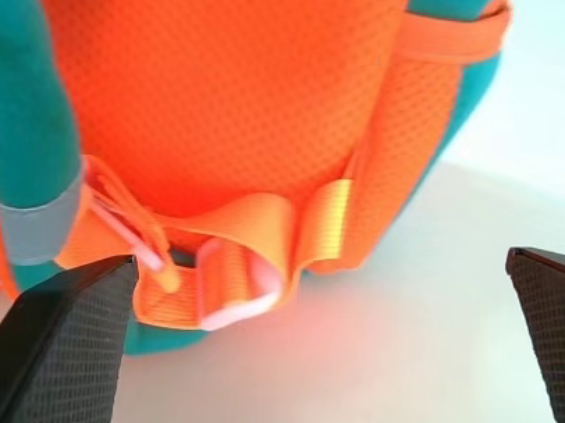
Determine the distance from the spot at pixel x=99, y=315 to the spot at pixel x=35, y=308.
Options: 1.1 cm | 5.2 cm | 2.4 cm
1.1 cm
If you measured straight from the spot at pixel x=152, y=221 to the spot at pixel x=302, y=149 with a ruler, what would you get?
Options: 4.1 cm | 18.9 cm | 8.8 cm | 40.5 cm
4.1 cm
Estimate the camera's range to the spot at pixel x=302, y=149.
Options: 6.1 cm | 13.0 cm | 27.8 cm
13.0 cm
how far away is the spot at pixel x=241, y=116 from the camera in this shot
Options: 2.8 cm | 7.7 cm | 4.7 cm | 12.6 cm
12.6 cm
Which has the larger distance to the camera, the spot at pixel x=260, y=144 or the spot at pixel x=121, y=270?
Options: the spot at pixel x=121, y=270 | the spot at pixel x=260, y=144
the spot at pixel x=260, y=144
